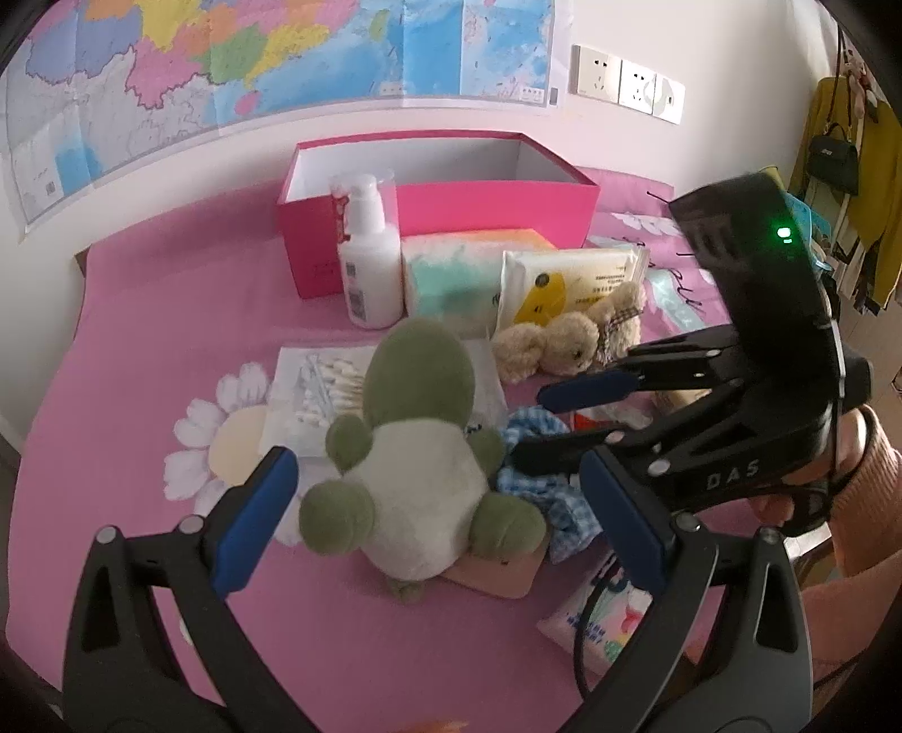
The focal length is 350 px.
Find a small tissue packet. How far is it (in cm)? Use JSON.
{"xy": [598, 626], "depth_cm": 10.9}
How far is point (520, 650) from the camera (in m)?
0.119
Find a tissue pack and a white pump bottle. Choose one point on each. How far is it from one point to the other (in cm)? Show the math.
Tissue pack: at (451, 271), depth ≈ 22.5 cm
White pump bottle: at (367, 265), depth ≈ 23.2 cm
Gap across the image ≈ 5.9 cm
Depth gap = 23.2 - 22.5 = 0.7 cm
Straight-line distance = sqrt(gap across the image^2 + depth gap^2) = sqrt(5.9^2 + 0.7^2) = 5.9 cm
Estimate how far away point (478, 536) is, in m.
0.125
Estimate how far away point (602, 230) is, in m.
0.422
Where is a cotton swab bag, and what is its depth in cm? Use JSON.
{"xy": [322, 389], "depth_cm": 21.3}
